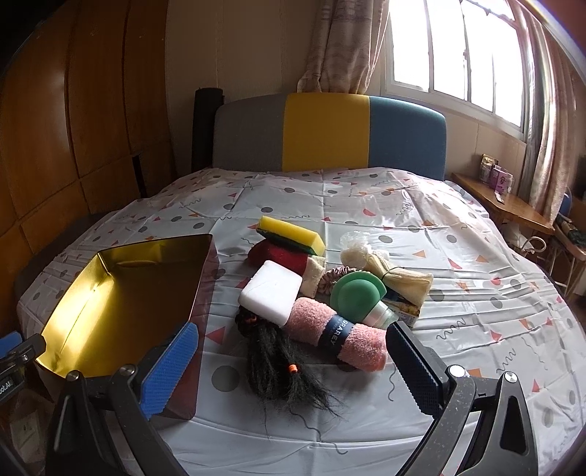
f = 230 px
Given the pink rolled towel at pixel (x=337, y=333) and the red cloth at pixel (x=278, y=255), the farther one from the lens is the red cloth.
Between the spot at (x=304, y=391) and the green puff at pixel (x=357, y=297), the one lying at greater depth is the green puff at pixel (x=357, y=297).
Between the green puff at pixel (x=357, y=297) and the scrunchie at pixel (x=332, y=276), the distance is six centimetres.
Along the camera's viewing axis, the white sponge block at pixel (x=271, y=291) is twenty-five centimetres out.
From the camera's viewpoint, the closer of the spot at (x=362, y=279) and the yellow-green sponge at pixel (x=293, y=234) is the spot at (x=362, y=279).
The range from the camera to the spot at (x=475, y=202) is sixty-four centimetres.
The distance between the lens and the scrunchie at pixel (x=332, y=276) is thirty-one centimetres.
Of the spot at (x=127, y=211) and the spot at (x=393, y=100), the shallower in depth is the spot at (x=127, y=211).
